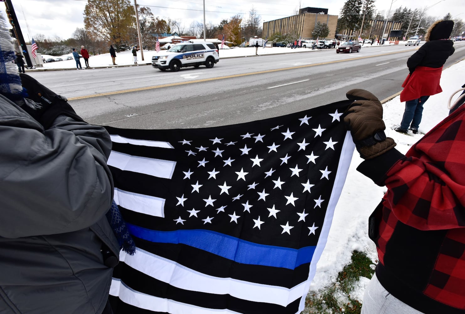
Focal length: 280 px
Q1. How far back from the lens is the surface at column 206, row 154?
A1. 5.7 feet.

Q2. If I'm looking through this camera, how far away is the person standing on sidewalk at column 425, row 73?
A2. 12.4 feet.

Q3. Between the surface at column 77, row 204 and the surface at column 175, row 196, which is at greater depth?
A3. The surface at column 175, row 196.

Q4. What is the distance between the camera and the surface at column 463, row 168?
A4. 3.5 feet.

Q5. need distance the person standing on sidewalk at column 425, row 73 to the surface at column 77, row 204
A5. 14.4 feet.

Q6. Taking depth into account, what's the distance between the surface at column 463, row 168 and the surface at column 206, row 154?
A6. 4.1 feet.

